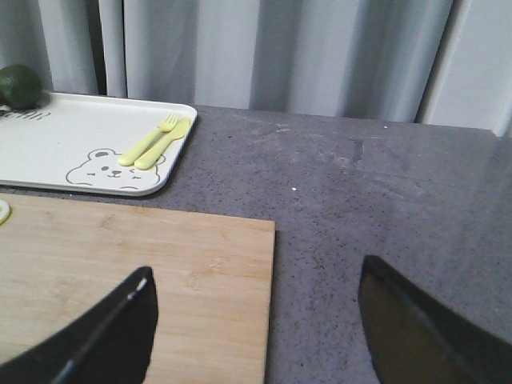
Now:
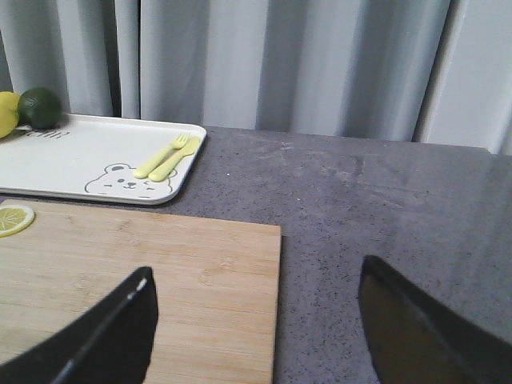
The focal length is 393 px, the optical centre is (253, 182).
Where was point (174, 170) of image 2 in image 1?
[162, 156]
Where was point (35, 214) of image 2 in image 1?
[11, 208]
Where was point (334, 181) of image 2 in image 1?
[332, 168]
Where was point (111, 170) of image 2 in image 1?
[95, 156]
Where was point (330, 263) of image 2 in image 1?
[326, 261]
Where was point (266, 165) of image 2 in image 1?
[260, 149]
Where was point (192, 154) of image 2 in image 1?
[182, 138]
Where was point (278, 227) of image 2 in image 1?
[272, 223]
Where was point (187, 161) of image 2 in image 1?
[176, 145]
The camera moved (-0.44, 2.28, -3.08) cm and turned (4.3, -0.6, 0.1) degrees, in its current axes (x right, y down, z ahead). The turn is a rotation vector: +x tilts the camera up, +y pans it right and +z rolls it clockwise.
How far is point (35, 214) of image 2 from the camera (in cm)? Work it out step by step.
Same point in image 1: (11, 208)
Lens distortion: small
Without the rotation = (11, 208) rotated by (-4.3, 0.6, -0.1) degrees = (15, 238)
Parallax in y = 238 − 214 = 24 px
Pixels from centre = 238 − 182 = 56 px
Depth = (focal length × move down − pixels from centre × move ahead) ÷ parallax = (393 × 2.28 − 56 × (-3.08)) ÷ 24 = (896.04 − (-172.48)) ÷ 24 = 1068.52 ÷ 24 = 44.5 cm
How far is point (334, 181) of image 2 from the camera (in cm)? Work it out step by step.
Same point in image 1: (332, 168)
Lens distortion: small
Without the rotation = (332, 168) rotated by (-4.3, 0.6, -0.1) degrees = (336, 197)
Parallax in y = 197 − 181 = 16 px
Pixels from centre = 197 − 182 = 15 px
Depth = (focal length × move down − pixels from centre × move ahead) ÷ parallax = (393 × 2.28 − 15 × (-3.08)) ÷ 16 = (896.04 − (-46.2)) ÷ 16 = 942.24 ÷ 16 = 58.9 cm
